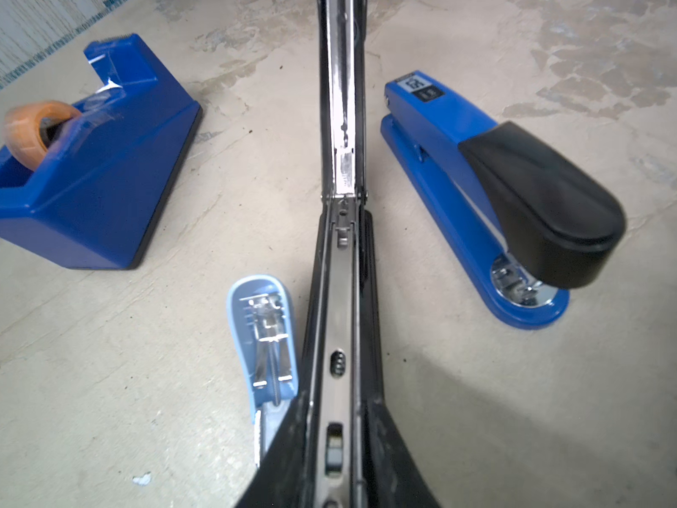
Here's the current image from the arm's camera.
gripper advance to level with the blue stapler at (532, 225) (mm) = 26
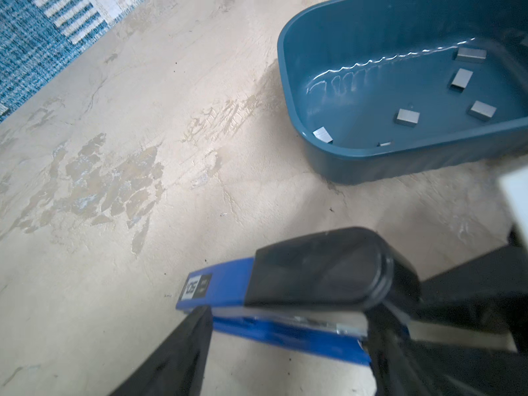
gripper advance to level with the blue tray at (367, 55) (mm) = 221
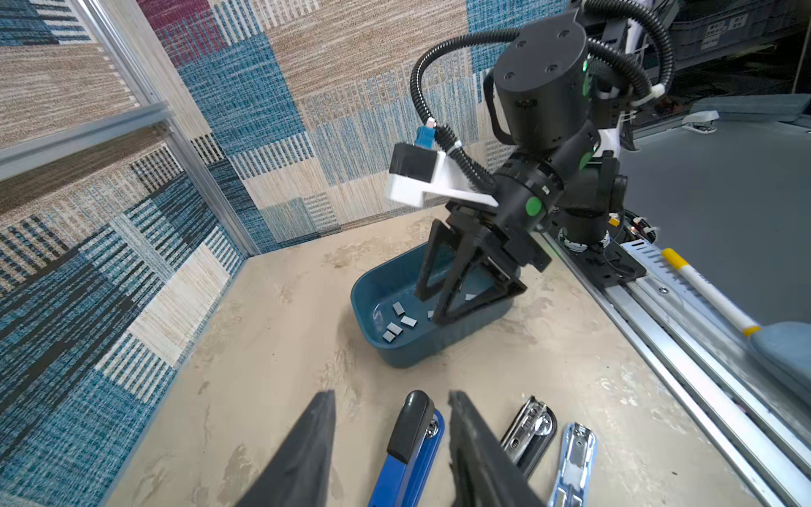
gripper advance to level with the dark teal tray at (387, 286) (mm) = 362
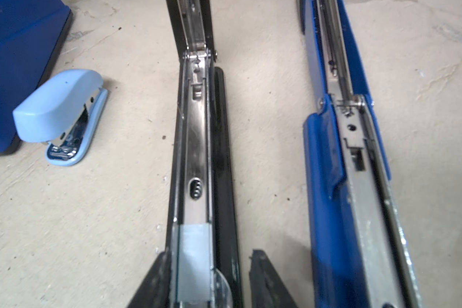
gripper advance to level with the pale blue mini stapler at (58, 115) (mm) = 68
